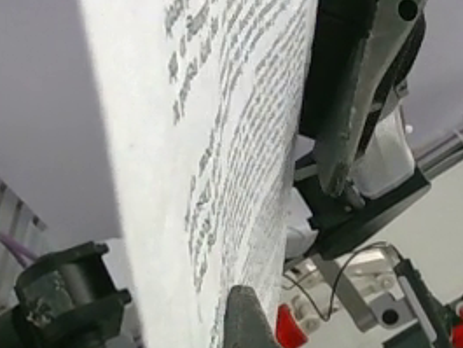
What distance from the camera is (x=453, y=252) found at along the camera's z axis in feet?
10.329

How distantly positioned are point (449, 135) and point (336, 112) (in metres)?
0.699

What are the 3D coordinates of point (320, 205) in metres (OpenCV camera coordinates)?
(0.084, 0.030, 0.639)

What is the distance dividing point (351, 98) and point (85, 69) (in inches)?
24.08

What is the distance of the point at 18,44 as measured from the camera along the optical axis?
0.775 meters

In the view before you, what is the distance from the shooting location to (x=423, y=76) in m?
0.864

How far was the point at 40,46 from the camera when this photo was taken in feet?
2.561

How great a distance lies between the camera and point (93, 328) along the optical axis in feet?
1.774

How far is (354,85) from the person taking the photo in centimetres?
23.7

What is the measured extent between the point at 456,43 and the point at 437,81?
0.053 metres

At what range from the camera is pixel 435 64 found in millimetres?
859

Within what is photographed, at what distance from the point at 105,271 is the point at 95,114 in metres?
0.314

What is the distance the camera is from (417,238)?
3.184 metres

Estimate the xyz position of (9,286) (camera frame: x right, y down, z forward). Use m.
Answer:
(-0.236, 0.120, 0.733)

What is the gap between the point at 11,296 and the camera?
0.724 m

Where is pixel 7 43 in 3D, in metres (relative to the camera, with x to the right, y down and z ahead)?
(-0.246, -0.144, 0.772)
